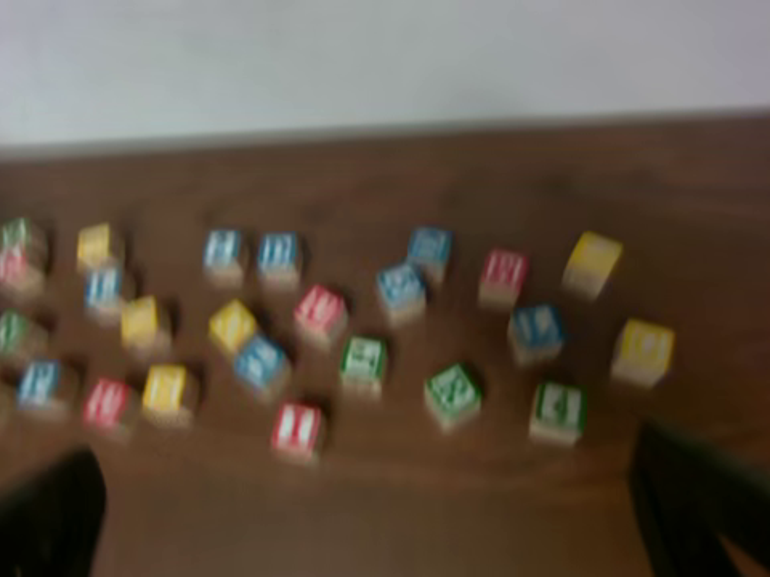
Which side of the yellow-topped cube at (233, 322) are the jaws on in the picture, left or right? Right.
Does a forward translation of 13 centimetres carry the gripper's fingertips past the point level with the block at (597, 254)? (yes/no) No.
Which direction, right or left, would a robot push the yellow-topped cube at (233, 322) to get it to the wooden cube at (647, 338)? Right.
Should the gripper move right or left so that it ends up farther from the block at (597, 254)? Left.
